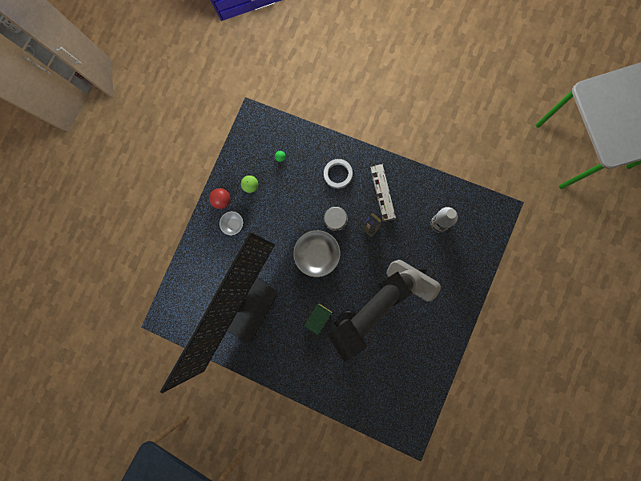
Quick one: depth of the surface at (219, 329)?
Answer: 1.35 m
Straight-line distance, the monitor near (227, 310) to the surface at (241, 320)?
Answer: 0.20 m
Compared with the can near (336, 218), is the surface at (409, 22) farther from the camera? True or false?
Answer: true
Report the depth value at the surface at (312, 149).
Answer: 1.58 m
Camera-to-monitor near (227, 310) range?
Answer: 1.34 m
